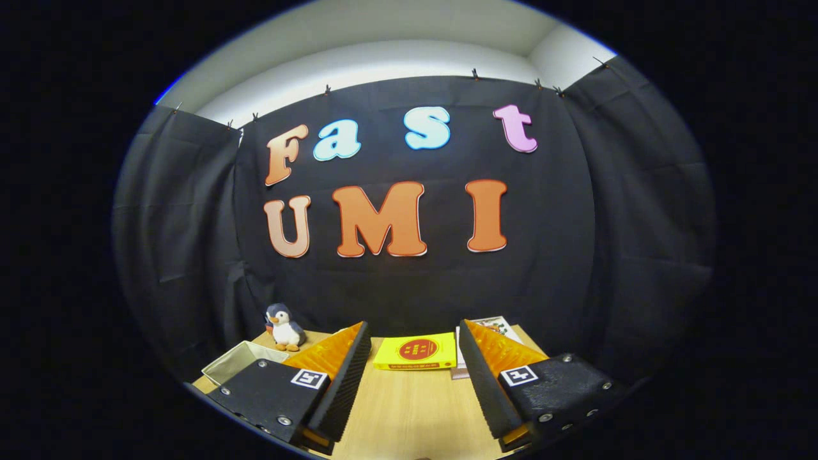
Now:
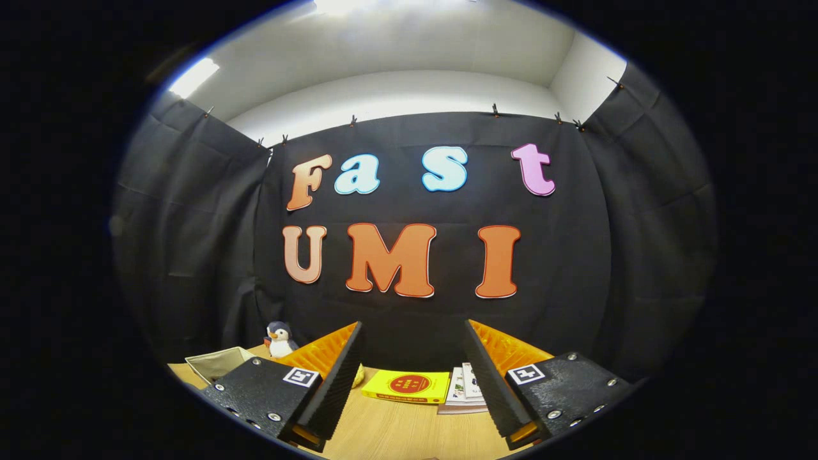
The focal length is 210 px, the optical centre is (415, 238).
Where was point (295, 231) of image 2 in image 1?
[277, 205]
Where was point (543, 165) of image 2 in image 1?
[525, 124]
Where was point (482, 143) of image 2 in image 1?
[463, 104]
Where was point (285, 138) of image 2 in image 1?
[255, 116]
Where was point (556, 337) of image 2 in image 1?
[549, 289]
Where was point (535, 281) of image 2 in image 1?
[524, 233]
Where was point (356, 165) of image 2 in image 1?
[335, 130]
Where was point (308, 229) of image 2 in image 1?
[291, 201]
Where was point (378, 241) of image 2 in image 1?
[365, 203]
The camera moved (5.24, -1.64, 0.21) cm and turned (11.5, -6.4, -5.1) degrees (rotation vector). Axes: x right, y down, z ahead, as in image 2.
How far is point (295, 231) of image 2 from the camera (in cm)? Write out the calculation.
Same point in image 1: (277, 205)
Lens distortion: too large to triangulate
Estimated depth: about 98.7 cm
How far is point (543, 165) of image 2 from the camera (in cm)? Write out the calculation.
Same point in image 1: (525, 124)
Lens distortion: too large to triangulate
Estimated depth: about 70.3 cm
